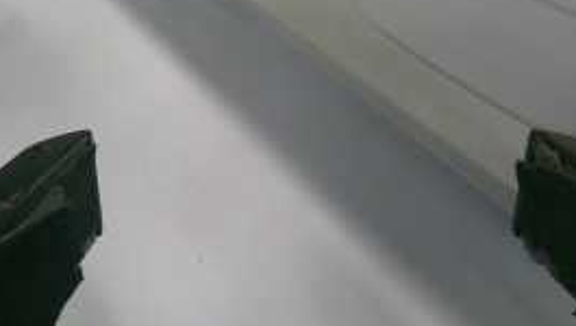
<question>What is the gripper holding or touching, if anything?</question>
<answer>The gripper isn't holding anything; its fingers are open with nothing between them.</answer>
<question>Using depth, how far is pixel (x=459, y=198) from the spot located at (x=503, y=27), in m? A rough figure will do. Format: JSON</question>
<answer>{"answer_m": 0.06}</answer>
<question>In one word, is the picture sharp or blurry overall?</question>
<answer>Blurry</answer>
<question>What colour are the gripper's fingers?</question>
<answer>Very dark, almost black</answer>
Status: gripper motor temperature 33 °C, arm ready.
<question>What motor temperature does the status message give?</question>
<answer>The status message gives a gripper motor temperature of 33 °C.</answer>
